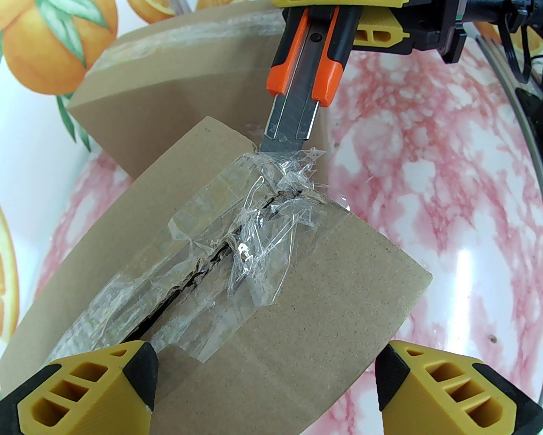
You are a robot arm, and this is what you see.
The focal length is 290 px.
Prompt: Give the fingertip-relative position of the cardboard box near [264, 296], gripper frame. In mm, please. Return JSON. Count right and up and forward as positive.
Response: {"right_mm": 6, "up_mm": 16, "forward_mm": 11}

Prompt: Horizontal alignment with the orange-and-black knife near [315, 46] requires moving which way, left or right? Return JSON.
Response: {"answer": "right"}

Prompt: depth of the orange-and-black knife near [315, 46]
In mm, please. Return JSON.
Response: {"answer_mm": 110}

